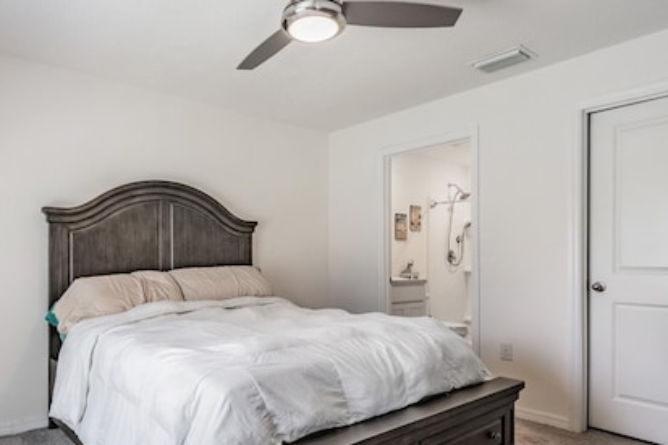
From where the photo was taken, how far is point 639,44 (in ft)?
10.3

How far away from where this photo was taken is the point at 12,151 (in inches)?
113

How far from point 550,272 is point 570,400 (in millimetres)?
806

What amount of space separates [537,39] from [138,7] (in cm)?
221

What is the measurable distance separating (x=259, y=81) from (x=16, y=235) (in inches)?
75.4

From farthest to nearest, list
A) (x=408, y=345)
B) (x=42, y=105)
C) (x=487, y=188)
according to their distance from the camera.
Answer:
(x=487, y=188), (x=42, y=105), (x=408, y=345)

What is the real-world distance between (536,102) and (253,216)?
2.26m

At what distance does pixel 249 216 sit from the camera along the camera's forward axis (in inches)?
165

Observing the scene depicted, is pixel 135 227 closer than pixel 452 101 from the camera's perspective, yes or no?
Yes

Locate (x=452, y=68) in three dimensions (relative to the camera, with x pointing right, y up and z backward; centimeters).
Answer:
(75, 99, -345)

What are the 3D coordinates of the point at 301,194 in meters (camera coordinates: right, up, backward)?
(-0.32, 0.25, -4.66)

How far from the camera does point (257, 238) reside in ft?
14.0

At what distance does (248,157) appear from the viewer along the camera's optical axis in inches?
167

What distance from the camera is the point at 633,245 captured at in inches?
124

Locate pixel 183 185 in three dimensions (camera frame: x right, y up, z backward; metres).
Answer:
(-1.14, 0.28, -3.63)

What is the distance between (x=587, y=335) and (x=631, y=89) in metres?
1.48

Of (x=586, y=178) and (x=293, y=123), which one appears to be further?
(x=293, y=123)

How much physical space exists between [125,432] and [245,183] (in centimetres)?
268

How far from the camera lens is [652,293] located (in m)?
3.05

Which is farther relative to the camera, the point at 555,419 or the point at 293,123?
the point at 293,123

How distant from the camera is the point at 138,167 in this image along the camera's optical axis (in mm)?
3481

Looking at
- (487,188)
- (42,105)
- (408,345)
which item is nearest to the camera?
(408,345)

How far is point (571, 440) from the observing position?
2964 mm
